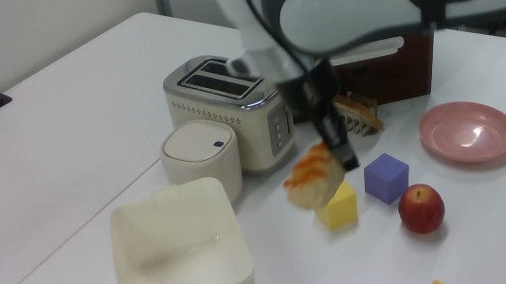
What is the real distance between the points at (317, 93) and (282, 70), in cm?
5.5
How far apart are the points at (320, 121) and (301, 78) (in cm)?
5.7
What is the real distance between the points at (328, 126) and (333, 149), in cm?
2.8
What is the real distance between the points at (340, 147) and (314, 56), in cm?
17.4
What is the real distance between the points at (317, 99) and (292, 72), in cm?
5.3
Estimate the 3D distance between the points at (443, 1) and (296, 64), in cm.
20.0
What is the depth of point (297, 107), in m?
0.684
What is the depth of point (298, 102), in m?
0.678
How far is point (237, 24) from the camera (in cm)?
62.9
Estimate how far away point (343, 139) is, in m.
0.680
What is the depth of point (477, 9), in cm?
50.4
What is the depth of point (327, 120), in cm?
69.2
